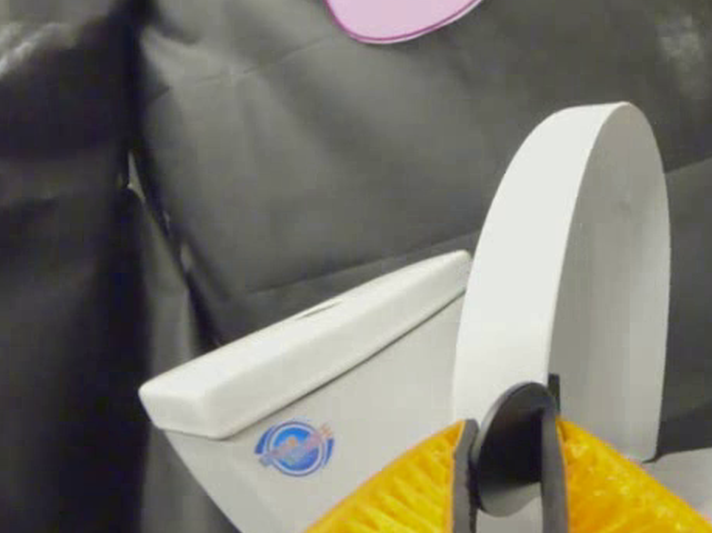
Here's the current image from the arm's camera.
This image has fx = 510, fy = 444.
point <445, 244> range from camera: 64.7cm
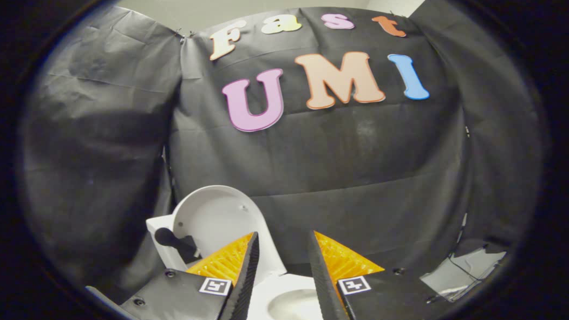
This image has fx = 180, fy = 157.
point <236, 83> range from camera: 74.4cm
